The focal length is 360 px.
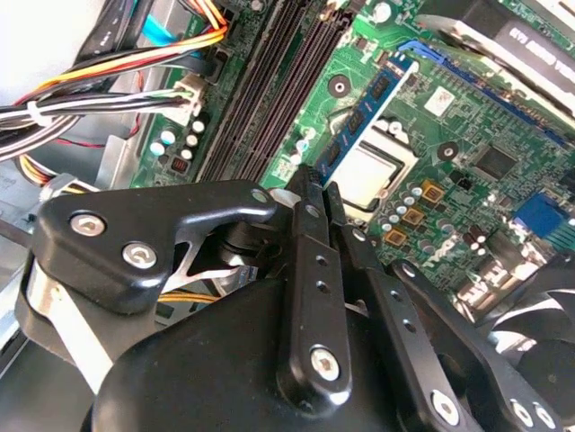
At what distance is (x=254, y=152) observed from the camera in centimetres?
20.2

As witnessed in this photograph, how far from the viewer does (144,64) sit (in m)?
0.137

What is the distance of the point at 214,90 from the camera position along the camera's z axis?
0.183 meters

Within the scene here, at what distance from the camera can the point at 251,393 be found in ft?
0.201

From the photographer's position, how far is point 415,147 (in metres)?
0.205

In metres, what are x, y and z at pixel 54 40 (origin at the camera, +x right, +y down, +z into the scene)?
(-0.124, -0.093, 0.188)

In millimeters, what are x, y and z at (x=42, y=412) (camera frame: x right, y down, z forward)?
(-147, 120, 212)

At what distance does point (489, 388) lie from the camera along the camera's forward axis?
0.279 ft

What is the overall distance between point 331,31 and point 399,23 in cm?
3.4

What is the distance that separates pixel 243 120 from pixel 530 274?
190 mm

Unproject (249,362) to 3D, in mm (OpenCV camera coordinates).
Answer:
(-7, 28, 67)

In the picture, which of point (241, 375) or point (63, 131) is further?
point (63, 131)

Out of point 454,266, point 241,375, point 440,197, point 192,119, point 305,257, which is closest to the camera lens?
point 241,375

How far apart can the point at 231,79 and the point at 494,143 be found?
0.502 feet

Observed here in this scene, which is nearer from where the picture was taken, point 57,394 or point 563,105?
point 563,105

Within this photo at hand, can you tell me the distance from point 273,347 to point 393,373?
2.7 centimetres

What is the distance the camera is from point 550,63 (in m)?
0.114

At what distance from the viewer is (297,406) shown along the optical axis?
6.2 centimetres

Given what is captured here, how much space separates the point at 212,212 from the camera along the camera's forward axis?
9.8cm

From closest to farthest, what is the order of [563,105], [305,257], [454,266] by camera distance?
[305,257] < [563,105] < [454,266]

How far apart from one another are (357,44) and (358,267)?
4.79 inches

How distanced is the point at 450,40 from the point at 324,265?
0.360 feet

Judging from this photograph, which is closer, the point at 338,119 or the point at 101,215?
the point at 101,215
